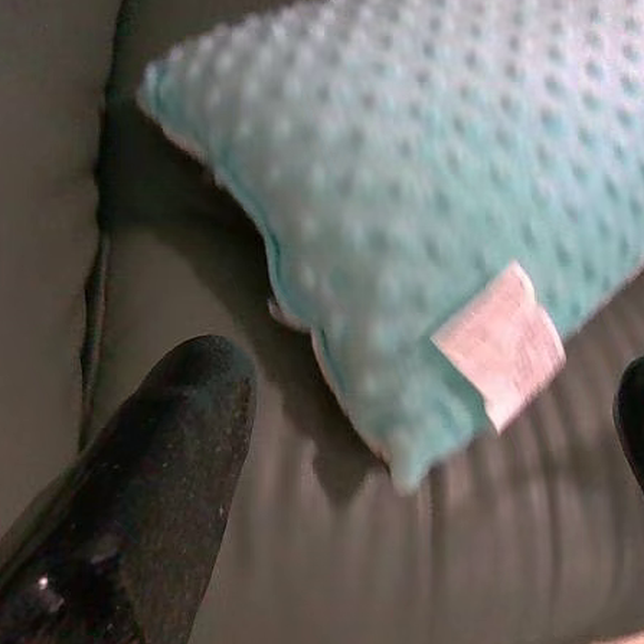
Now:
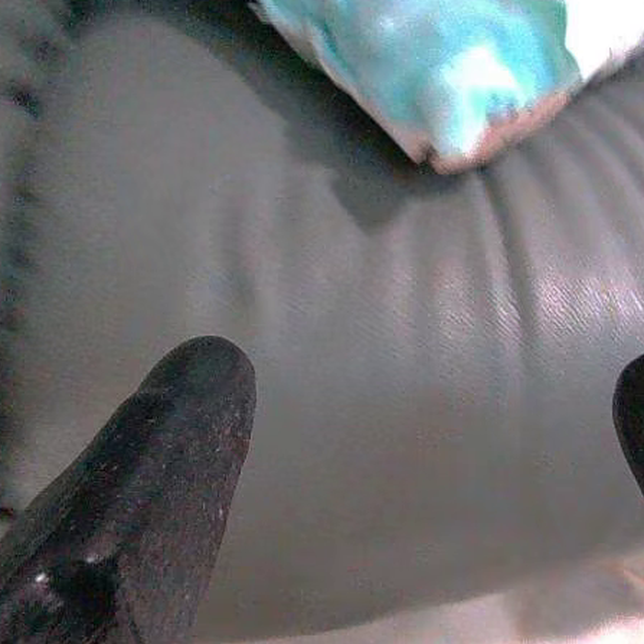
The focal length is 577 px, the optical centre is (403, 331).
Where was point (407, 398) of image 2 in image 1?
[353, 615]
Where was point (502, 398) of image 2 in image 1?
[415, 612]
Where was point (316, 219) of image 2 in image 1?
[303, 494]
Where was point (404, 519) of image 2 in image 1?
out of view
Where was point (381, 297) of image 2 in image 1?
[343, 553]
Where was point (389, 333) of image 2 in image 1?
[346, 577]
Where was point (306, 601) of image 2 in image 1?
out of view
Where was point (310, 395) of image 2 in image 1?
[290, 616]
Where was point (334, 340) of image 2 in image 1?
[309, 583]
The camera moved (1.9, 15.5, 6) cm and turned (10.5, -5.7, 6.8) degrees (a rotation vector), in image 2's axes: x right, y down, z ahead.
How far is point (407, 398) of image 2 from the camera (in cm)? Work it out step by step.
Same point in image 1: (353, 615)
Lens distortion: small
With the camera's turn undone = (353, 615) rotated by (-10.5, 5.7, -6.8) degrees = (453, 762)
Shift in y = 762 - 398 = 364 px
Pixels from centre = 762 - 331 = 431 px
Depth = (focal length × move down - pixels from centre × move ahead) / shift = (577 × 15.5 - 431 × 6) / 364 = (8943.5 - 2586) / 364 = 6357.5 / 364 = 17.5 cm
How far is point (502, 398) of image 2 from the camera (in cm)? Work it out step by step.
Same point in image 1: (415, 612)
Lens distortion: small
With the camera's turn undone = (415, 612) rotated by (-10.5, 5.7, -6.8) degrees = (522, 754)
Shift in y = 754 - 398 = 356 px
Pixels from centre = 754 - 331 = 423 px
Depth = (focal length × move down - pixels from centre × move ahead) / shift = (577 × 15.5 - 423 × 6) / 356 = (8943.5 - 2538) / 356 = 6405.5 / 356 = 18.0 cm
